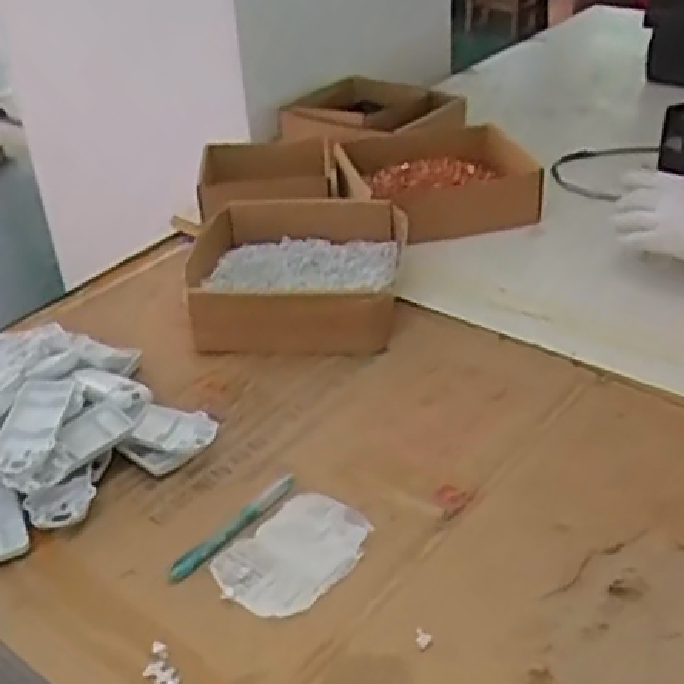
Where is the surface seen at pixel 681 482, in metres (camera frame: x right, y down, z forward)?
(0.257, 0.107, 0.697)

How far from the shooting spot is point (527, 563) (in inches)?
25.24

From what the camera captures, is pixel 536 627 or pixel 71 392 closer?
pixel 536 627

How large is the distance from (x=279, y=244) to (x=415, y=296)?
6.79 inches

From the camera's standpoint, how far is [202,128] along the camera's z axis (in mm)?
1414

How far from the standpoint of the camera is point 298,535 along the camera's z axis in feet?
2.214

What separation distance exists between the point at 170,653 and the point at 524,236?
587 mm

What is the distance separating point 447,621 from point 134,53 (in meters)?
1.066

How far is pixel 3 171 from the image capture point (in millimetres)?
2651

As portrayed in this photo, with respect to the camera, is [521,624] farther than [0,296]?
No

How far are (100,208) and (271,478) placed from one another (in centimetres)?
98.5

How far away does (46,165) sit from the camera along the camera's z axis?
5.058 ft

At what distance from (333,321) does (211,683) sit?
35.9 cm

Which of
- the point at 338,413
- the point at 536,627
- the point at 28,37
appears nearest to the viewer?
the point at 536,627

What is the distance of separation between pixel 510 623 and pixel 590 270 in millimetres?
402

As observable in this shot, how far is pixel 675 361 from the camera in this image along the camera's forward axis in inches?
31.55

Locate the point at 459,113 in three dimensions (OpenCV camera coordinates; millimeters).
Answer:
(146, -284, 1130)

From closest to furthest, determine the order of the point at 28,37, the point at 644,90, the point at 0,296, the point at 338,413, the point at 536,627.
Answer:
the point at 536,627 < the point at 338,413 < the point at 644,90 < the point at 28,37 < the point at 0,296

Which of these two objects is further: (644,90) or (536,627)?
(644,90)

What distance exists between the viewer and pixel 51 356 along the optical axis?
32.32 inches

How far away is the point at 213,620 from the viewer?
2.017 feet

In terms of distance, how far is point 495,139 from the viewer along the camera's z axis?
106.6cm

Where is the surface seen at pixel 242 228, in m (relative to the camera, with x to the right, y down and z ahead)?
(-0.108, -0.123, 0.991)
